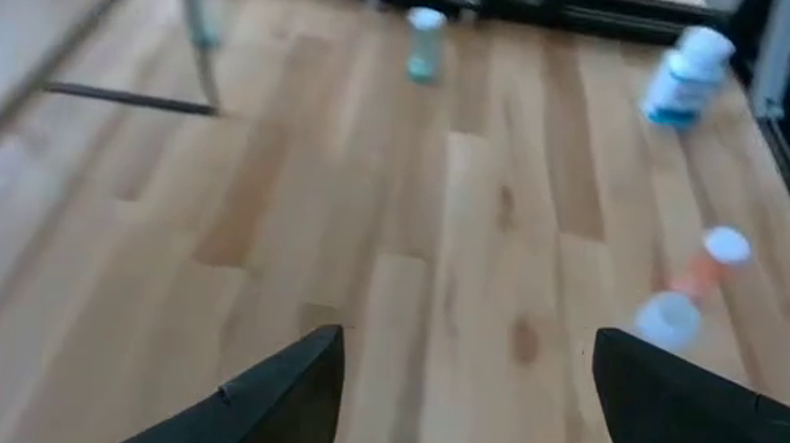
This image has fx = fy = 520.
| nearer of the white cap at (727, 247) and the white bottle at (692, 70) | The white cap. |
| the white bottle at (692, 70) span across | 5.7 centimetres. |
